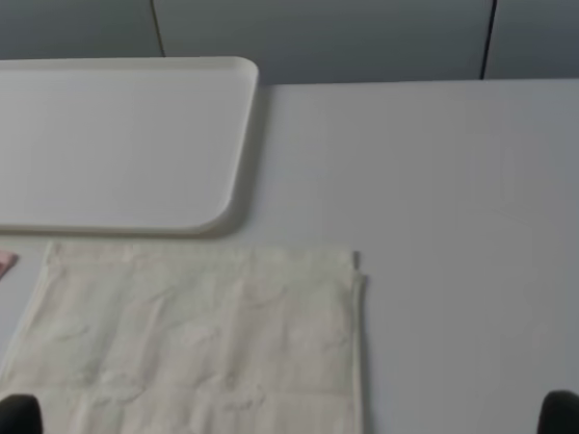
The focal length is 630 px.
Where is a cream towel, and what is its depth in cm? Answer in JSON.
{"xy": [204, 365], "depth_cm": 43.3}
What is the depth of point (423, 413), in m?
0.404
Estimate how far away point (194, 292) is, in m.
0.480
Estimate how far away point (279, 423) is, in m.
0.400
